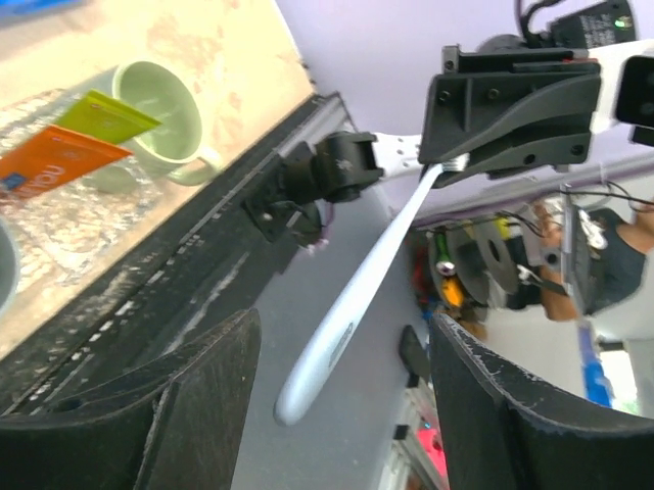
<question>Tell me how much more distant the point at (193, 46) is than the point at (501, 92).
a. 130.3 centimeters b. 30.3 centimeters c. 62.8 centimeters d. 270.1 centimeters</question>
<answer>b</answer>
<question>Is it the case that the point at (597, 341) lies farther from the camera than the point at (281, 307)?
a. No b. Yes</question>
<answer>b</answer>
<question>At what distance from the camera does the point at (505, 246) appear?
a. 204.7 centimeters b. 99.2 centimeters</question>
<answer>b</answer>
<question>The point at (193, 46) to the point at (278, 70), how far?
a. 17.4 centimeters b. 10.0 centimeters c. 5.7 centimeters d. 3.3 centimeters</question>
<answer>a</answer>
